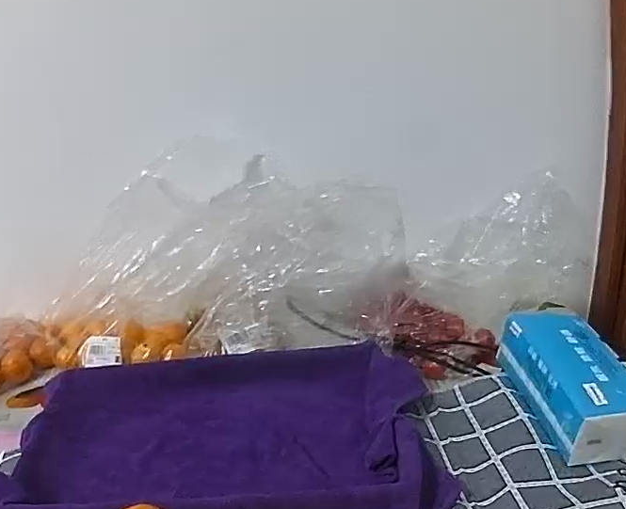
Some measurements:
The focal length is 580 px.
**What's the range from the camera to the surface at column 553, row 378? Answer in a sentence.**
The surface at column 553, row 378 lies at roughly 0.453 m from the camera.

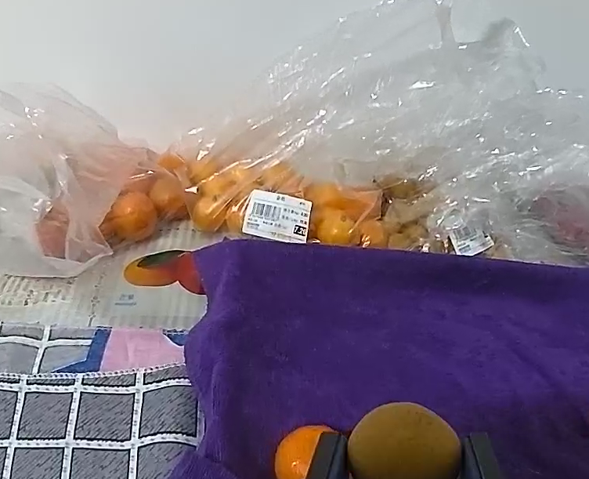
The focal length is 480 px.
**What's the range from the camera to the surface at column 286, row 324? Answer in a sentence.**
The surface at column 286, row 324 lies at roughly 0.317 m from the camera.

